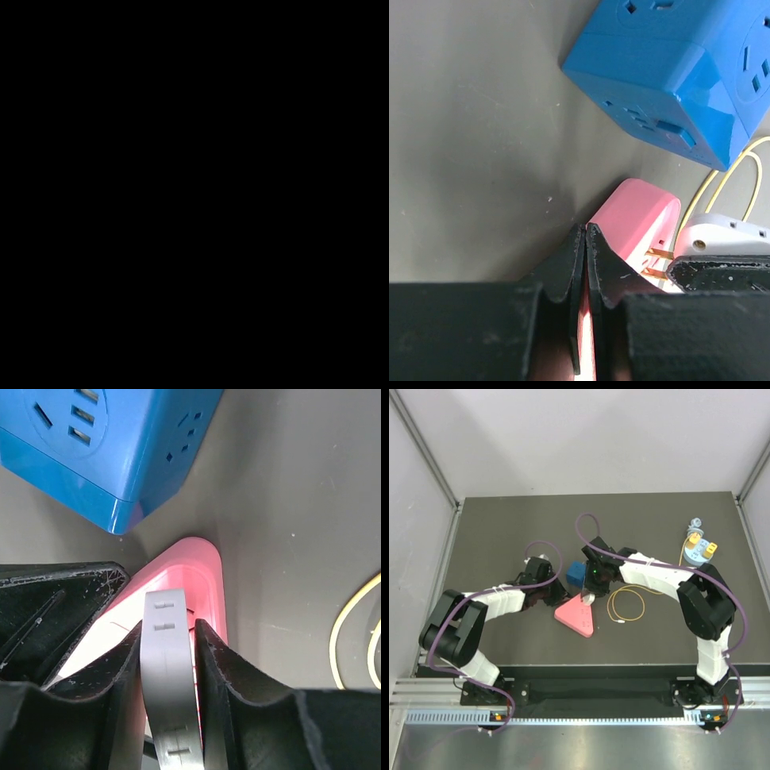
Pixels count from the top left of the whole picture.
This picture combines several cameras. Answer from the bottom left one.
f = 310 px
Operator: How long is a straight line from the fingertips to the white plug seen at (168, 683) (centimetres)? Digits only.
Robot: 5.0
